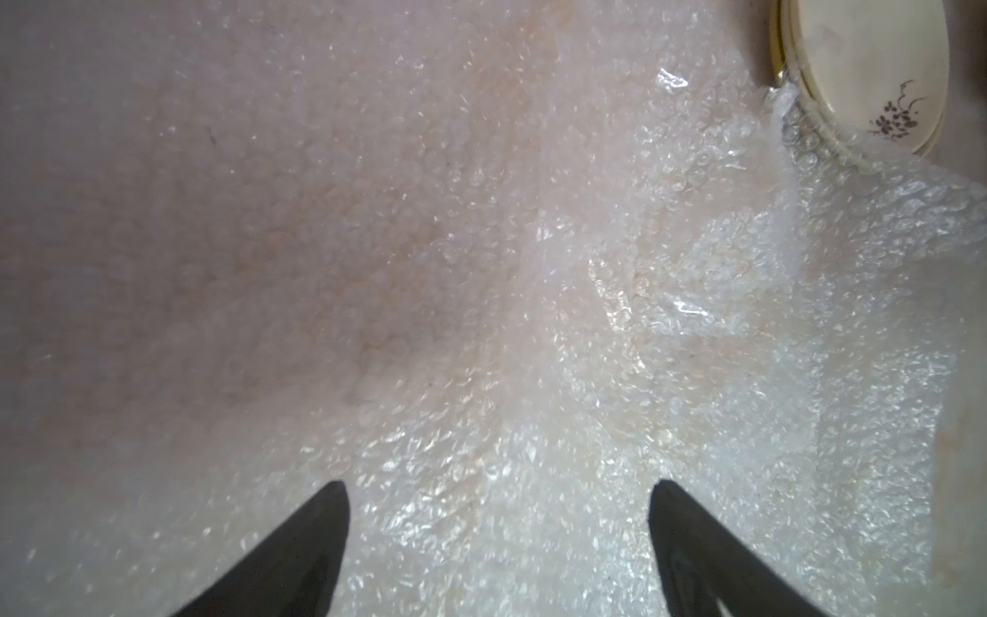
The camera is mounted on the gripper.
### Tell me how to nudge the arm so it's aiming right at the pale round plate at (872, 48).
Right: 257 mm, then up: 129 mm

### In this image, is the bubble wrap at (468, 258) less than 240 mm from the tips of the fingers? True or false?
True

